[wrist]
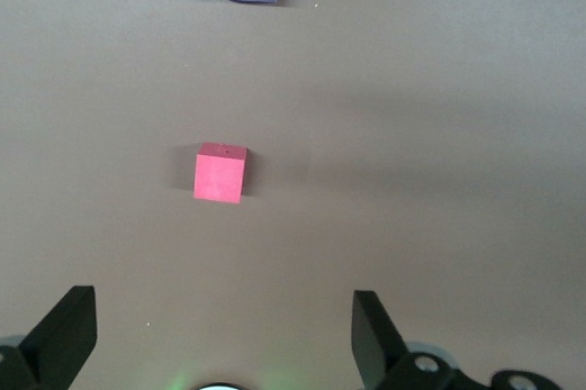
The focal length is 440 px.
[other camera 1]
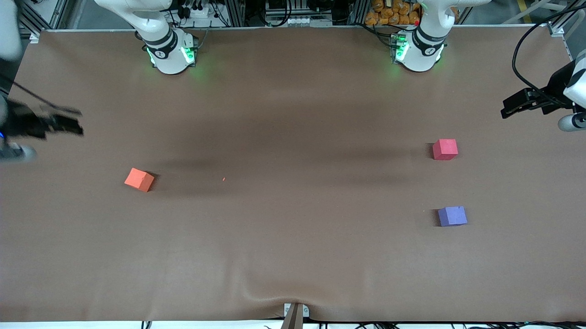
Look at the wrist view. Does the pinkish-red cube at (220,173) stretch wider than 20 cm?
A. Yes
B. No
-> B
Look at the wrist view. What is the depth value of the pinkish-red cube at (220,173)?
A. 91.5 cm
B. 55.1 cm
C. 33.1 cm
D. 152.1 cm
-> B
